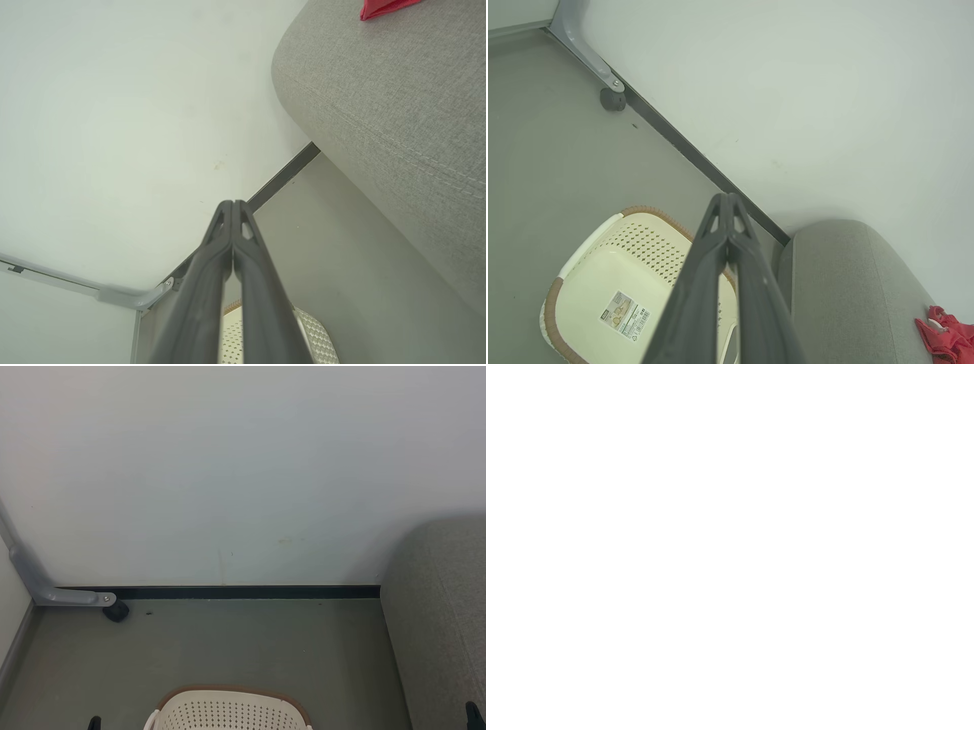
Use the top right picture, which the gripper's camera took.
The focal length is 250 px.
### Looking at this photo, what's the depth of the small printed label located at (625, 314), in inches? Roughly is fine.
It's roughly 18 inches from the lens.

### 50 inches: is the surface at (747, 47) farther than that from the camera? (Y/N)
N

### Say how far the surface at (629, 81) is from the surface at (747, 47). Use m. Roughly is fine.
About 0.34 metres.

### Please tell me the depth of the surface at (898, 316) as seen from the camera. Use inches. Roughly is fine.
Close to 20 inches.

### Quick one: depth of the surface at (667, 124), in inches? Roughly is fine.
Depth: 29 inches.

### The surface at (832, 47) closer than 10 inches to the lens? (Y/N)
N

